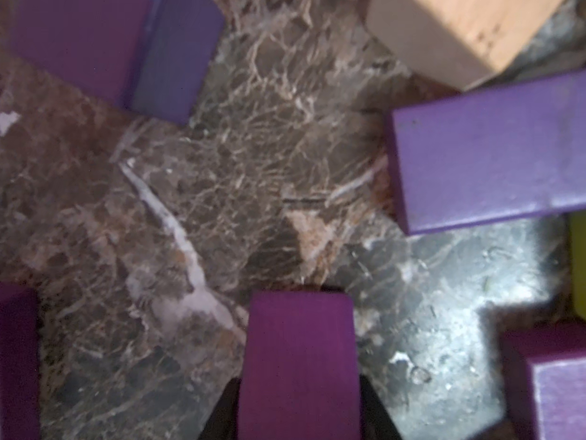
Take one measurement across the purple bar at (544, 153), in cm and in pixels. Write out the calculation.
Physical size ≈ 2.8 cm
Edge pixels: (532, 81), (554, 212)
Size in pixels = √((554 - 532)² + (212 - 81)²) = 133 px
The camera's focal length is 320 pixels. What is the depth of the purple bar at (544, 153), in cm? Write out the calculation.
Depth = focal length × physical size / size in pixels = 320 × 2.8 / 133 = 6.7 cm
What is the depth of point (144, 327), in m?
0.106
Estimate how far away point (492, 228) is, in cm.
8.9
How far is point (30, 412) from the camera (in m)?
0.110
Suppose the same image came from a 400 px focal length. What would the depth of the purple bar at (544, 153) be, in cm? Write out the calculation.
Depth = focal length × physical size / size in pixels = 400 × 2.8 / 133 = 8.4 cm
